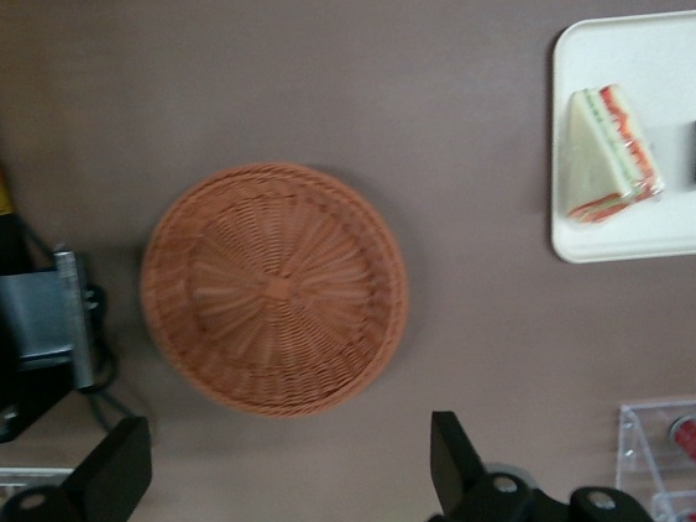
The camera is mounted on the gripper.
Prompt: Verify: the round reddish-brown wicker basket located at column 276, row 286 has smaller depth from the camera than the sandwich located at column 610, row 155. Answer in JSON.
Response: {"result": false}

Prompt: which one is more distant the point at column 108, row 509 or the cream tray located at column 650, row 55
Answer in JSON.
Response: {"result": "cream tray located at column 650, row 55"}

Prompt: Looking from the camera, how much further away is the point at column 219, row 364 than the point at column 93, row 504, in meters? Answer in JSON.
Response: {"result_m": 0.474}

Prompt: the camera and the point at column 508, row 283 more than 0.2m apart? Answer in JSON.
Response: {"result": true}

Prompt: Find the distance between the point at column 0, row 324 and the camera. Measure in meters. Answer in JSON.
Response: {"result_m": 0.521}

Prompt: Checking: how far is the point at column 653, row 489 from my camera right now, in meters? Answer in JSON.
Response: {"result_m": 0.644}

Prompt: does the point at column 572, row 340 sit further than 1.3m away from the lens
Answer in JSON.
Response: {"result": false}

